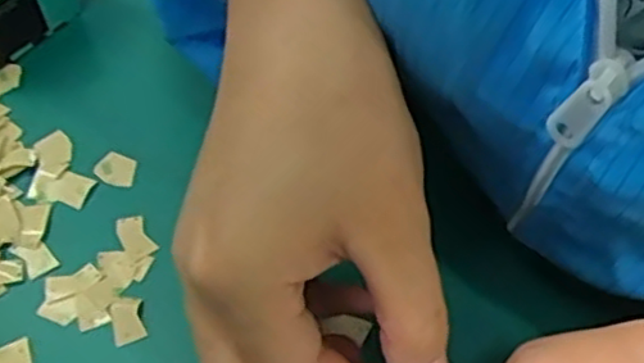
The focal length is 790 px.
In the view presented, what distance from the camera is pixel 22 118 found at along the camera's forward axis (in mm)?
361

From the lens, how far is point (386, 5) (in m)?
0.23

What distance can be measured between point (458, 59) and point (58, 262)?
0.19m

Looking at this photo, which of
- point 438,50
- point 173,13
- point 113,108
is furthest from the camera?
point 113,108

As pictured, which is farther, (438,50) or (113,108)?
(113,108)

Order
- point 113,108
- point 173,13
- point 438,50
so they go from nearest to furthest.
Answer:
point 438,50, point 173,13, point 113,108

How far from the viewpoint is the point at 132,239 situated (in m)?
0.33

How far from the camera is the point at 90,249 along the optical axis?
327 mm

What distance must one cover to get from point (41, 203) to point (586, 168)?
8.95 inches

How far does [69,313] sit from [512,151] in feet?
0.59

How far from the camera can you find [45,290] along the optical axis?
0.32 metres

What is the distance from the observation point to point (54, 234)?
13.03 inches

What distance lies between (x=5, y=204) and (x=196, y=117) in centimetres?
8.3

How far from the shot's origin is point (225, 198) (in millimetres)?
223

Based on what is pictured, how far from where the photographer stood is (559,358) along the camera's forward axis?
0.23 meters

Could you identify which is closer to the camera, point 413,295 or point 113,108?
point 413,295

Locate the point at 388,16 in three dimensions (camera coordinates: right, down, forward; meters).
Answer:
(0.020, -0.049, 0.235)

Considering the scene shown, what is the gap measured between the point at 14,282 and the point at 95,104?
0.290 ft

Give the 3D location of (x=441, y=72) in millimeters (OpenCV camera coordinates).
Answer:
(35, -32, 228)

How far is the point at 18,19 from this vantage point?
1.203 ft

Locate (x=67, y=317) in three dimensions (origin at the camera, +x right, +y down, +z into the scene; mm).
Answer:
(-95, 51, 312)

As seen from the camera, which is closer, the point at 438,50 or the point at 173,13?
the point at 438,50

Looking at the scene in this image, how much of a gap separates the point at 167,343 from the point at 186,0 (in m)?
0.13
